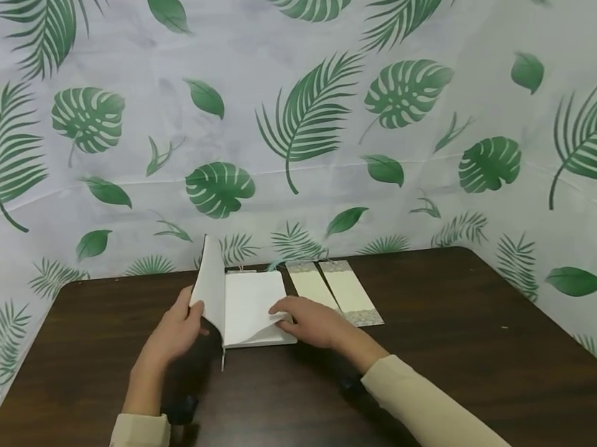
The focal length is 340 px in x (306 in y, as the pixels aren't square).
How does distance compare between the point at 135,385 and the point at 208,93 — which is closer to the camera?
the point at 135,385

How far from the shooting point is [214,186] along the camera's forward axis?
2.327 feet

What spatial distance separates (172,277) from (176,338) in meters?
0.38

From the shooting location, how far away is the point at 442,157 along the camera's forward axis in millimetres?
805

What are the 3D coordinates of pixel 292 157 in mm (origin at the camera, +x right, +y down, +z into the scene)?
(-15, -152, 718)

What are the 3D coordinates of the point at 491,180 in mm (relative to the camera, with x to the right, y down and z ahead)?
(428, -109, 870)

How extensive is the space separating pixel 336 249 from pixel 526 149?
44.1cm

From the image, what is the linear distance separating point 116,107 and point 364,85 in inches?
18.05

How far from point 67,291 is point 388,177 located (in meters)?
0.79

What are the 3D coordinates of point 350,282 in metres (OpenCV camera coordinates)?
(0.115, 0.149, 0.816)

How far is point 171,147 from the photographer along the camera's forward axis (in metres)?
0.64

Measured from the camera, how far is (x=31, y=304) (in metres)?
0.63

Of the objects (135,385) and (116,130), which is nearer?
(135,385)

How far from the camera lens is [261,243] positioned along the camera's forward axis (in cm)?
82.7

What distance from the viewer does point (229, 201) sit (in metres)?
0.74

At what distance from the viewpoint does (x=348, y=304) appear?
752 mm

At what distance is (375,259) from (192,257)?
0.46 meters

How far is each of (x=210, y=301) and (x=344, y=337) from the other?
0.769ft

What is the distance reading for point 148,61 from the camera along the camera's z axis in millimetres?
551

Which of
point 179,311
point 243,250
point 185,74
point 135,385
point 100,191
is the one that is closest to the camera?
point 135,385

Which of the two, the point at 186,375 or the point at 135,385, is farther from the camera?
the point at 186,375

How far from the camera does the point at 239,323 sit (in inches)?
25.78

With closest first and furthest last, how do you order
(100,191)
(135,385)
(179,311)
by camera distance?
(135,385) < (179,311) < (100,191)
